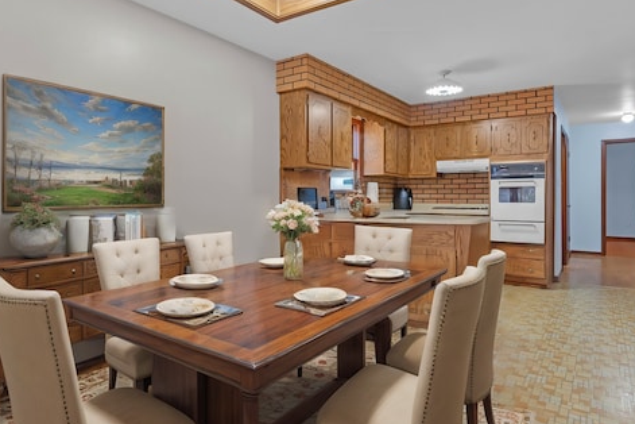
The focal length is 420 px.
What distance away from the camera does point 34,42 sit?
2.62 m

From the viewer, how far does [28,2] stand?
2591mm

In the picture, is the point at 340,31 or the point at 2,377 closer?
the point at 2,377

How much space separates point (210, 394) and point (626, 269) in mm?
7087

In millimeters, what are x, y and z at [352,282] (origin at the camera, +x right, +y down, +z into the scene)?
(177, 353, 2095)

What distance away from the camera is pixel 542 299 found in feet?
15.3

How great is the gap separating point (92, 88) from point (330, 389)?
2508 millimetres

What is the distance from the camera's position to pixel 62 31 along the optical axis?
9.02 ft

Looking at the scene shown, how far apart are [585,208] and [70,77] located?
8.47 metres

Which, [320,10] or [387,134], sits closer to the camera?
[320,10]

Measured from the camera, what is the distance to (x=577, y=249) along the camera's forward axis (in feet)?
26.4

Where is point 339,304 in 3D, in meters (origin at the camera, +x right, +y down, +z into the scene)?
(0.09, 0.36, 1.65)

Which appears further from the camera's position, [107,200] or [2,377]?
[107,200]

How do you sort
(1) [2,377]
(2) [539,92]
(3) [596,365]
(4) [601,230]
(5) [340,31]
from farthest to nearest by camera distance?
(4) [601,230] > (2) [539,92] > (5) [340,31] > (3) [596,365] > (1) [2,377]

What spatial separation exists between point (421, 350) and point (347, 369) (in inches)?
18.7

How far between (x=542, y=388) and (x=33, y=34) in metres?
3.79

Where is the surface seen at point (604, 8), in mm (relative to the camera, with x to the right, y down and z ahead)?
(2146, -1515, 3093)

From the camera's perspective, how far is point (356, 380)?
63.6 inches

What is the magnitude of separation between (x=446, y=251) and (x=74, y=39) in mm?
3321

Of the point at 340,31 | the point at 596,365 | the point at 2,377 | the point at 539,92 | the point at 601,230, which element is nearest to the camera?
the point at 2,377

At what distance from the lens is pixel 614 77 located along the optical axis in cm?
477

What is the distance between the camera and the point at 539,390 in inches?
98.4

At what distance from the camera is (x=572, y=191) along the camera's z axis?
7989mm
